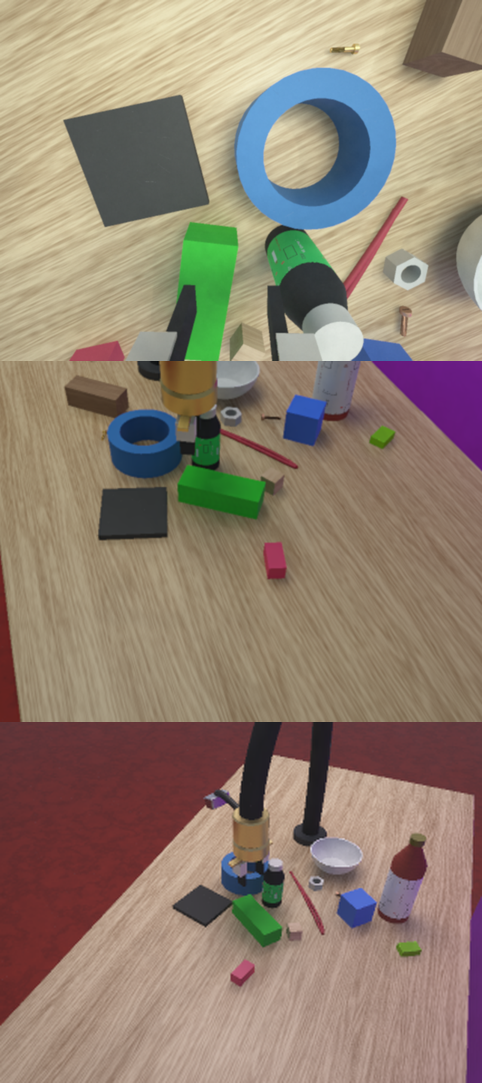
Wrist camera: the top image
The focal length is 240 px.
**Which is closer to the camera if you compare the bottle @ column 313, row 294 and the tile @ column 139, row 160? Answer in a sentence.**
The bottle is closest.

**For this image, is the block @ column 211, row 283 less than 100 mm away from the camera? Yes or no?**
No

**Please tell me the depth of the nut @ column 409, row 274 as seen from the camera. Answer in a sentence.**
I'd estimate 243 mm.

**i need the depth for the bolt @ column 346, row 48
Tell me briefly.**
About 189 mm.

